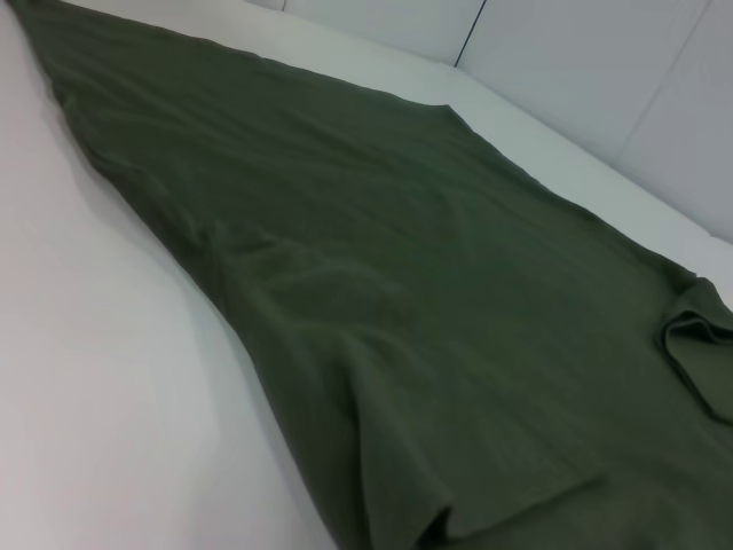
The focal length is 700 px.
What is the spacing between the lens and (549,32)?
1.172 m

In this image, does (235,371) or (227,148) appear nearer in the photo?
(235,371)

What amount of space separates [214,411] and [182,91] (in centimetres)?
37.1

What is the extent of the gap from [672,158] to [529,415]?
0.804 metres

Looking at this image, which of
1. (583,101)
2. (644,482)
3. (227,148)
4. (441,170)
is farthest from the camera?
(583,101)

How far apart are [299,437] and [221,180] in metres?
0.225

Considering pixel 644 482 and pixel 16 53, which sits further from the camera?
pixel 16 53

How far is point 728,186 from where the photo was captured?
94.9cm

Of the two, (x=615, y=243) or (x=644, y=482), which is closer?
(x=644, y=482)

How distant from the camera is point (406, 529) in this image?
22.6cm

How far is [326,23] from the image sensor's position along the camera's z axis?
3.653 feet

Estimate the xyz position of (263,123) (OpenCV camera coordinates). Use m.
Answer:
(-0.077, -0.128, 0.569)

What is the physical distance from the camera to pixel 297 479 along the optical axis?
0.791ft

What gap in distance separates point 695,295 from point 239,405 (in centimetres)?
43.7

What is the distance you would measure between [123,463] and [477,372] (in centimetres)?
19.0

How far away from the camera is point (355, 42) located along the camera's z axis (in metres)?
1.085

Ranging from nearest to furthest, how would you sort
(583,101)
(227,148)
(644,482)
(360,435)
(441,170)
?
(360,435)
(644,482)
(227,148)
(441,170)
(583,101)

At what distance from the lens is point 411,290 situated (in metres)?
0.406

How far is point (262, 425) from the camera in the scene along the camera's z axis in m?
0.258

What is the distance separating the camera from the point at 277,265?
0.367m

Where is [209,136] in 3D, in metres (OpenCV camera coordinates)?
(-0.105, -0.100, 0.492)

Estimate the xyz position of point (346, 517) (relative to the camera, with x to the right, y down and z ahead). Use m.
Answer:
(-0.004, 0.080, 0.235)

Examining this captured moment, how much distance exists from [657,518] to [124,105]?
40.2 cm
